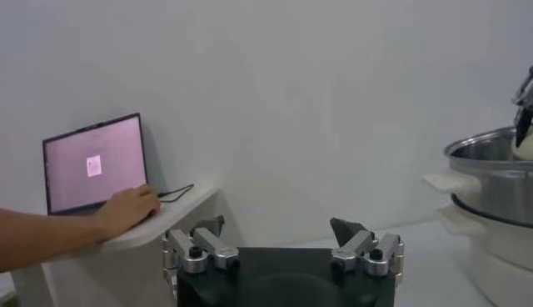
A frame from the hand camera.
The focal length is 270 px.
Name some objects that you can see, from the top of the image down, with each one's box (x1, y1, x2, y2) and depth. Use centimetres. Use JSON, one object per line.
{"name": "laptop", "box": [42, 113, 148, 215], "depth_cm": 79.3}
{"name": "metal steamer pot", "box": [424, 128, 533, 270], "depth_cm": 32.4}
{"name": "white electric cooker", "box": [424, 171, 533, 307], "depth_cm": 34.4}

